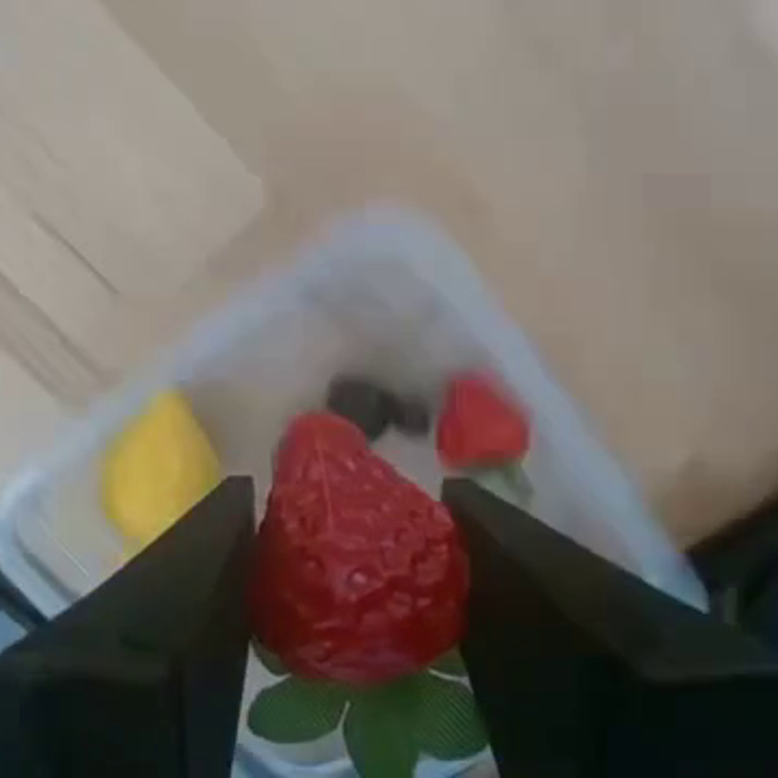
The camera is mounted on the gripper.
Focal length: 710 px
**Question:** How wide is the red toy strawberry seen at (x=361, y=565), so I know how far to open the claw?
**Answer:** Around 27 millimetres across.

